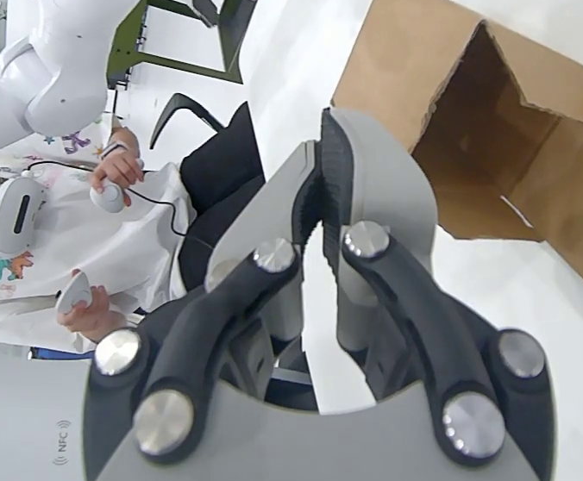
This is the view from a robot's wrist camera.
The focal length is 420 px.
Q: How much distance separates the camera from pixel (335, 391)?
A: 0.400 m
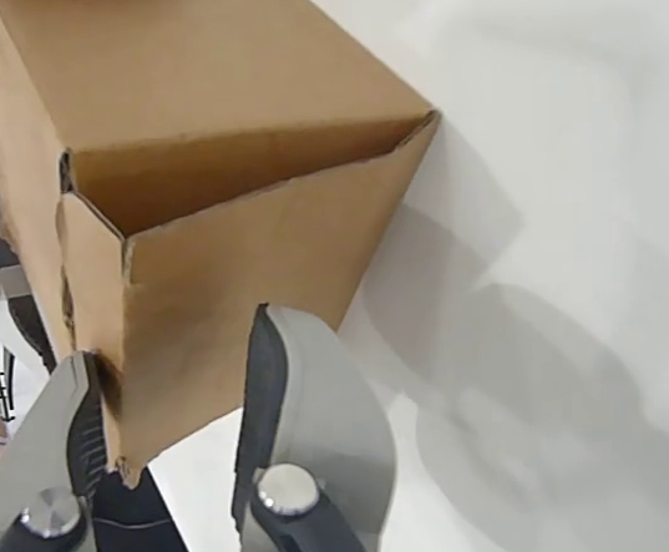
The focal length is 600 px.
Q: How much distance separates the camera from pixel (510, 175)?
A: 0.124 m
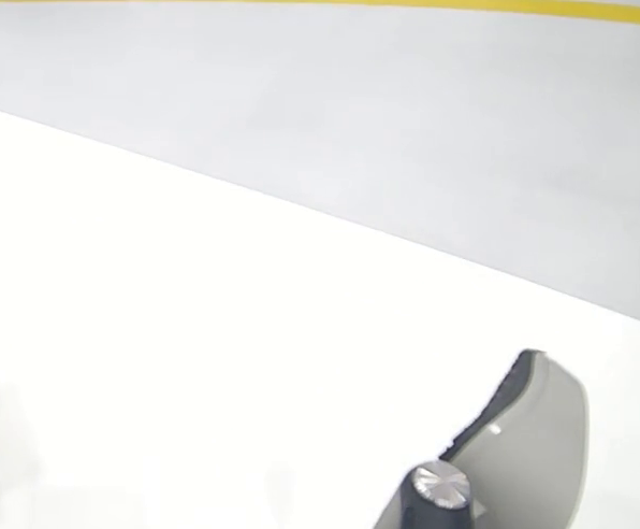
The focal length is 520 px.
Q: How much distance separates the camera from pixel (76, 382)?
A: 0.315 m
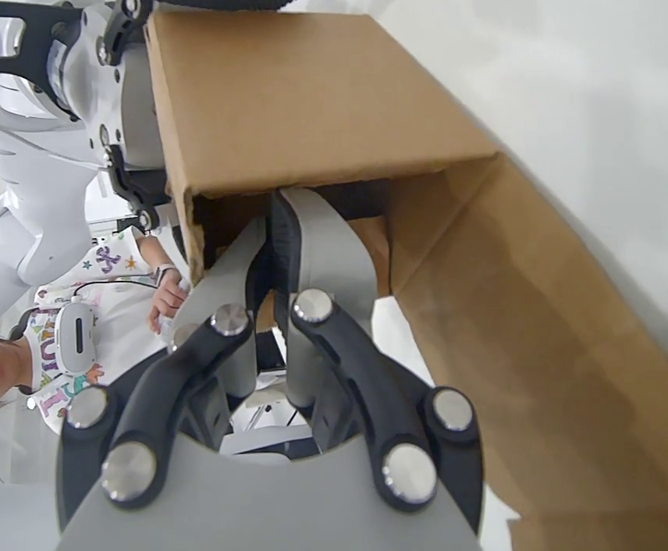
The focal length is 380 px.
Q: How much distance separates the camera from pixel (322, 399)?
A: 0.090 m
